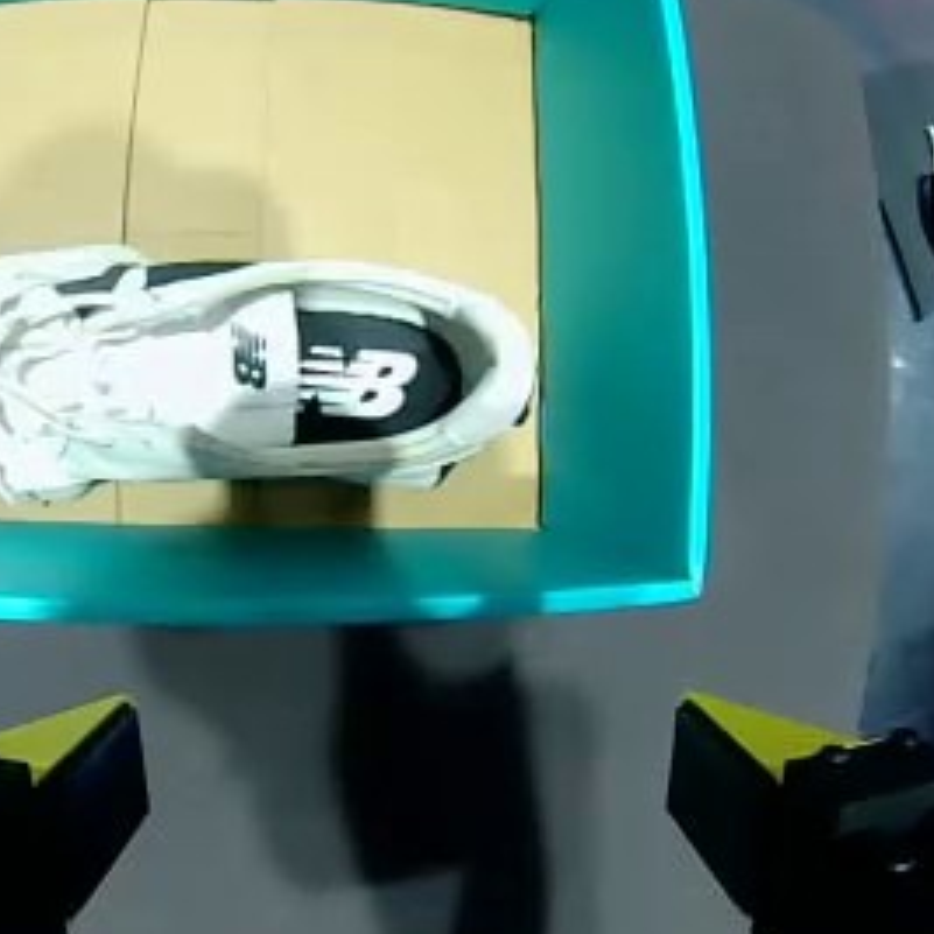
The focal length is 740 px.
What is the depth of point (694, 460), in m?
0.244
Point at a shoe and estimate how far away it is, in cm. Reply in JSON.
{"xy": [47, 376], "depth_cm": 24.6}
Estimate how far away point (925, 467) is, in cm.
141.6
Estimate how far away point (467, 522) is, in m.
0.369
